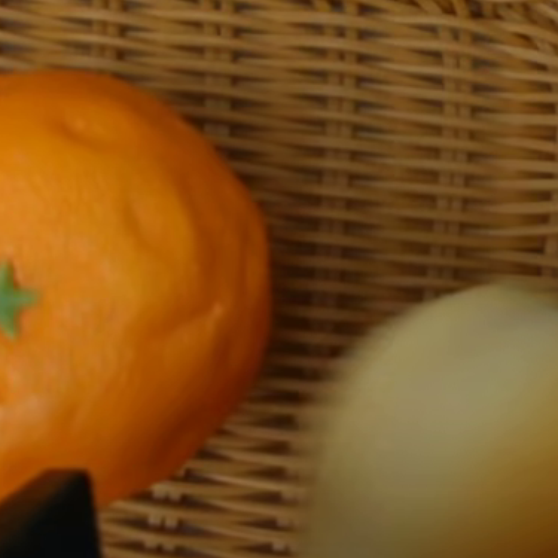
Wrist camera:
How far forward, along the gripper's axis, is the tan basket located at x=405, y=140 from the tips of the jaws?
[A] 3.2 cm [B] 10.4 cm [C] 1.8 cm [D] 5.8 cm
B
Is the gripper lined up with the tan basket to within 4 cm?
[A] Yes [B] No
A
